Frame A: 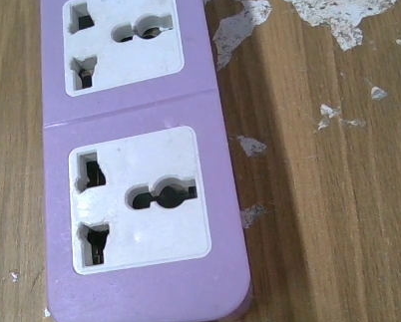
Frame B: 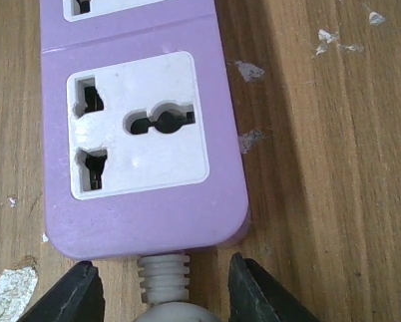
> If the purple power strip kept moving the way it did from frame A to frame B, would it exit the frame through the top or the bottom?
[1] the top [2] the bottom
1
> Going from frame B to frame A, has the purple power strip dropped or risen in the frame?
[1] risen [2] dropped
2
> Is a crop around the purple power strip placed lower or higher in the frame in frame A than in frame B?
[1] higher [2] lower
2
